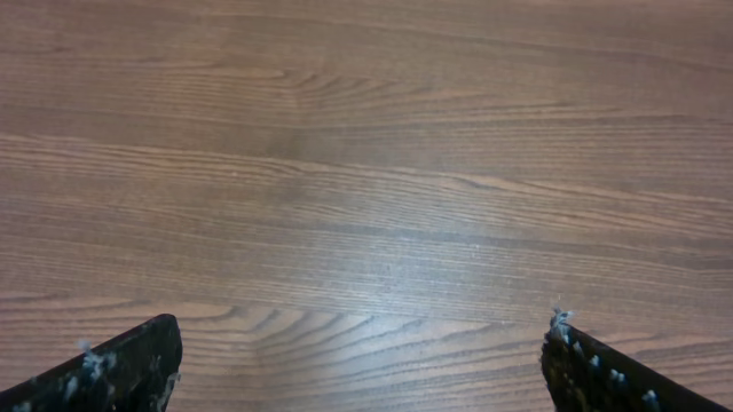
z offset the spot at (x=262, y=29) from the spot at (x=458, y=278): 10 cm
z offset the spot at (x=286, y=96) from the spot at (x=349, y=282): 7 cm
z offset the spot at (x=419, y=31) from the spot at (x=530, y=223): 9 cm
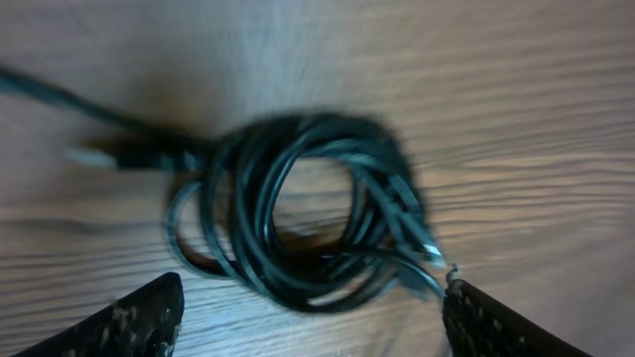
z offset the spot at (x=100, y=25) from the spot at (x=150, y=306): 4 cm
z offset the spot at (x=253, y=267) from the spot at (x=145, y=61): 2 cm
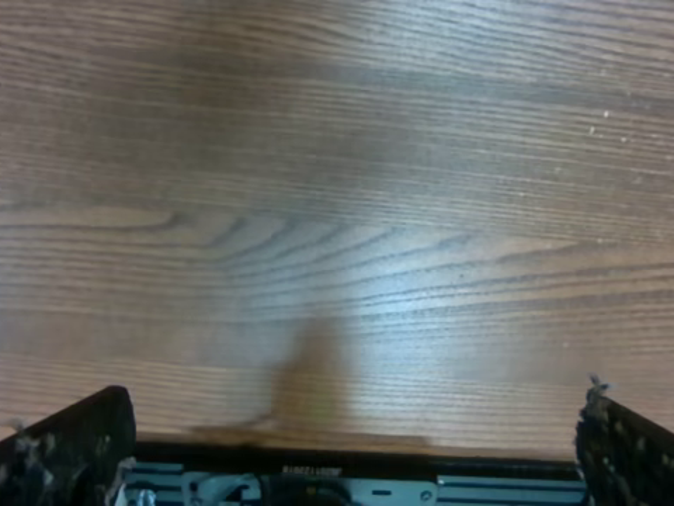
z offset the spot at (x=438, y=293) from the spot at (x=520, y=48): 7 cm
